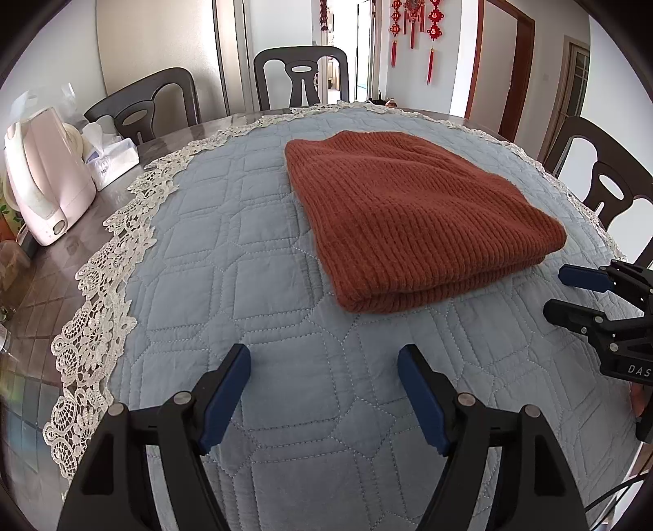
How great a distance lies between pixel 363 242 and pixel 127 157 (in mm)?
462

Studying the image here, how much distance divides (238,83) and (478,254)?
3.544ft

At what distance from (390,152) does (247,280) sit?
166mm

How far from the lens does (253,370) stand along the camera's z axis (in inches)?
4.56

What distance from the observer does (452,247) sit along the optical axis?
0.369ft

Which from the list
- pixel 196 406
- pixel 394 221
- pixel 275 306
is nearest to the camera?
pixel 196 406

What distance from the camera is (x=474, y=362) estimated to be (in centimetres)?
11.4

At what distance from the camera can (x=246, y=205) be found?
202 millimetres

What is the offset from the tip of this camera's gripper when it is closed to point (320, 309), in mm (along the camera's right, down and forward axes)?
(-1, -18, 7)

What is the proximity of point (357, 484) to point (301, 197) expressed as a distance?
164mm

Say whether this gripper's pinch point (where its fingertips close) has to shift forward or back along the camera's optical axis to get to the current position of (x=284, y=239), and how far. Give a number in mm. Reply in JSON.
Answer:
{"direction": "forward", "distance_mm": 44}

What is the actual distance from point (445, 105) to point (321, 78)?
157.2 centimetres

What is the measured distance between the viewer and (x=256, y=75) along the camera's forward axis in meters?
0.741

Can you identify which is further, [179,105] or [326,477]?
[179,105]

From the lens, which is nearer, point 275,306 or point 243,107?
point 275,306

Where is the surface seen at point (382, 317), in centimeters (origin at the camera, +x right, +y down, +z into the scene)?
(3.3, 2.1, 13.3)

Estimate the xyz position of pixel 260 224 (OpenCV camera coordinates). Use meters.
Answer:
(-0.048, -0.043, 0.185)

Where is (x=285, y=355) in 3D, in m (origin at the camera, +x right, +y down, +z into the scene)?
(-0.019, 0.038, 0.121)

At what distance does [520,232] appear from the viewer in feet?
0.387

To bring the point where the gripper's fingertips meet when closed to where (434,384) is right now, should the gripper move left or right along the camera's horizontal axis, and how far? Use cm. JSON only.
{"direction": "right", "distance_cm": 4.1}

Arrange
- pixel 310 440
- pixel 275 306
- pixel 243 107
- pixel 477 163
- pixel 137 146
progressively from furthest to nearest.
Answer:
pixel 243 107 > pixel 137 146 > pixel 477 163 > pixel 275 306 > pixel 310 440

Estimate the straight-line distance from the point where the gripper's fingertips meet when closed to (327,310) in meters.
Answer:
0.020

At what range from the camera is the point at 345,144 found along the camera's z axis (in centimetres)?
22.4

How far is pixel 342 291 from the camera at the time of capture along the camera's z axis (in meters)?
0.111

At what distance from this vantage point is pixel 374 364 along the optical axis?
0.385 ft

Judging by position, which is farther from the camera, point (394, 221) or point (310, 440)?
point (394, 221)

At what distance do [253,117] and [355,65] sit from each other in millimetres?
3907
